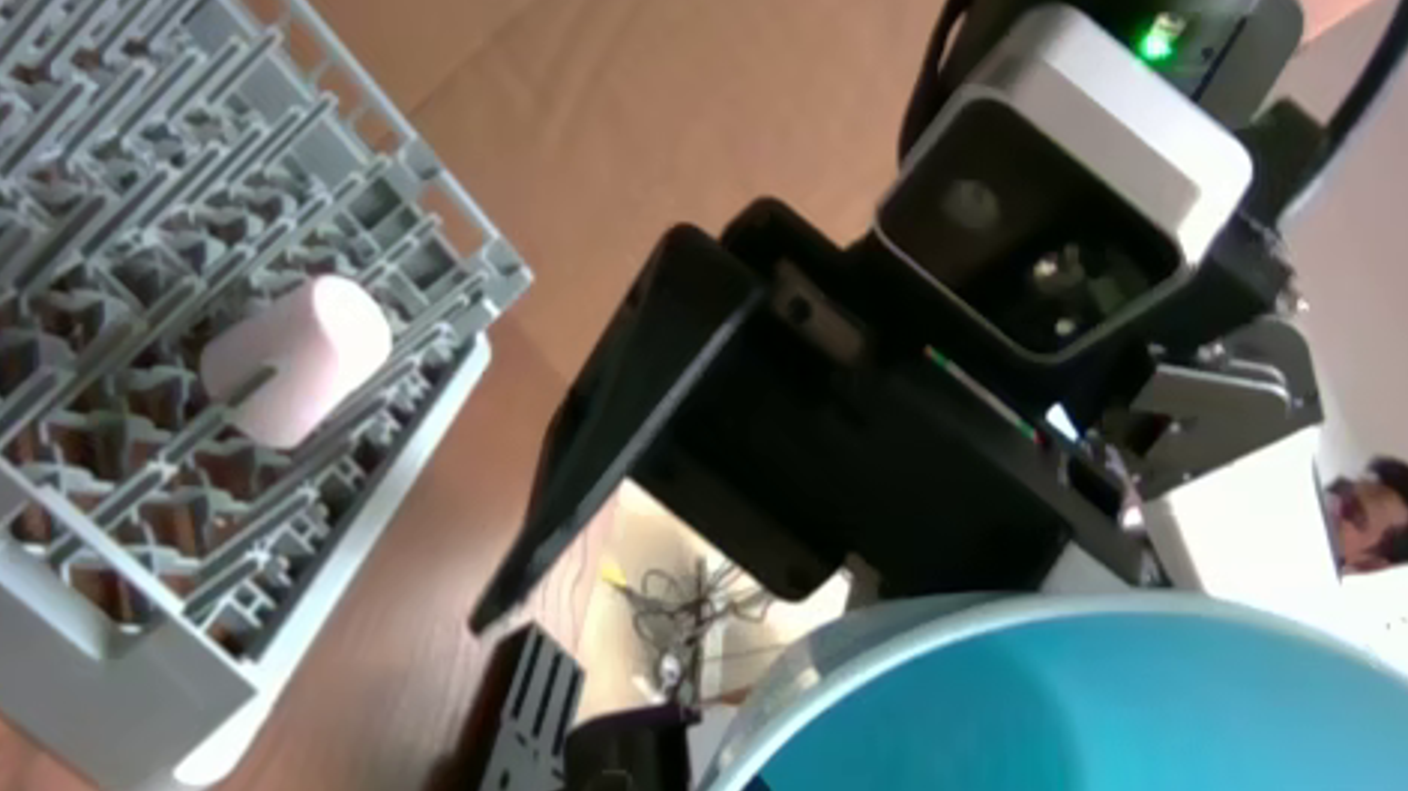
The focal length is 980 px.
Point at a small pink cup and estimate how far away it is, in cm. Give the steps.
Pixel: (301, 361)
Edges: (249, 307), (340, 402)
Span in pixels = sqrt((340 - 249)**2 + (402 - 307)**2) = 132 px
Physical span ~ 7.2 cm
Depth = focal length * physical span / span in pixels = 980 * 7.2 / 132 = 53.5 cm
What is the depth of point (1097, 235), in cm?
14.7
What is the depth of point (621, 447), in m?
0.16
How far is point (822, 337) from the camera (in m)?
0.19
